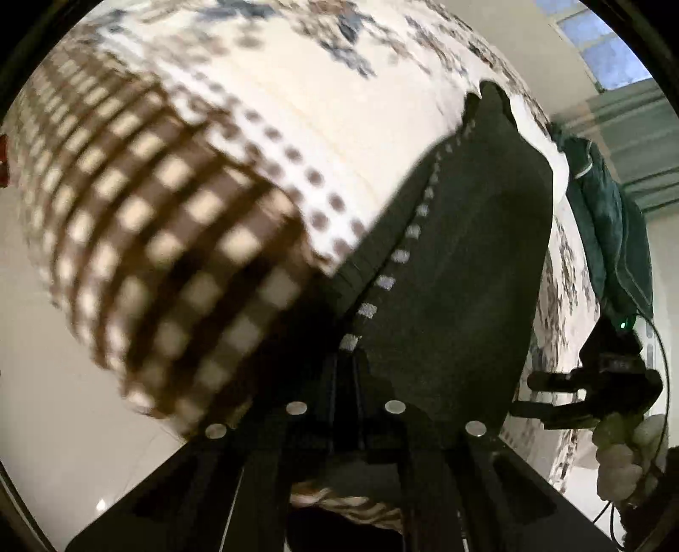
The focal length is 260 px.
Operator: Judge whether point (444,204) lies more than 8 cm away from the camera. Write 1 for yes and 0 for no.
Robot: 1
Operator: From where this photo was taken, how far away is point (168,234)? Give it in cm.
Robot: 10.5 cm
Operator: I need to know which is nearer the camera, point (136,339) or point (494,142).
Robot: Point (136,339)
Operator: For point (489,205) and point (175,406), which is farther from the camera?
Robot: Point (489,205)
Operator: From where this photo was taken, how far away is point (520,163)? Give it in cm.
Robot: 29.8 cm
Operator: What is the distance between point (175,406) and point (444,204), measured point to point? Give it in cm.
Robot: 22.6 cm
